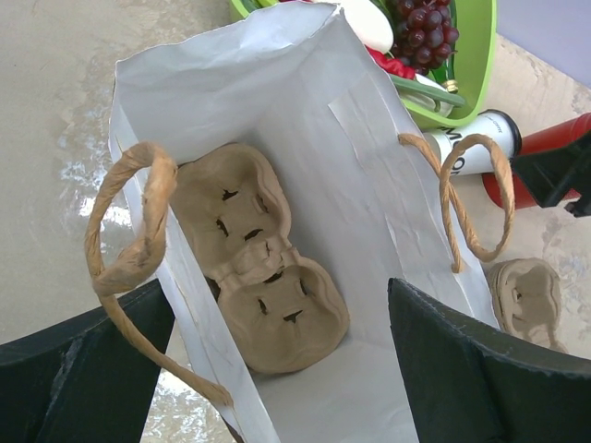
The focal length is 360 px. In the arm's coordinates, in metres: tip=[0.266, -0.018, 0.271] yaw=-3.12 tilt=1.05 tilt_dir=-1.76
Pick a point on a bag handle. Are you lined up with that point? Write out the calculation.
Bag handle: at (501, 166)
Going straight down, the gripper lands at: (220, 285)
Error right in the image: about 0.071 m
Error up in the image: about 0.043 m
Image right, in the arm's axes = (cos(yaw), sin(yaw)) = (cos(-3.12), sin(-3.12)) = (-1.000, -0.022)
Image up, in the arm's axes = (-sin(yaw), cos(yaw)) = (0.022, -1.000)
Move = error right * image right + error up * image up = 0.071 * (-1.000, -0.022) + 0.043 * (0.022, -1.000) = (-0.070, -0.045) m
Goal = tip + move = (0.266, -0.018) + (-0.070, -0.045) = (0.196, -0.063) m
Length of the move = sqrt((-0.070)^2 + (-0.045)^2) = 0.083 m
Lined up (within 0.02 m)? 0.083 >= 0.02, so no
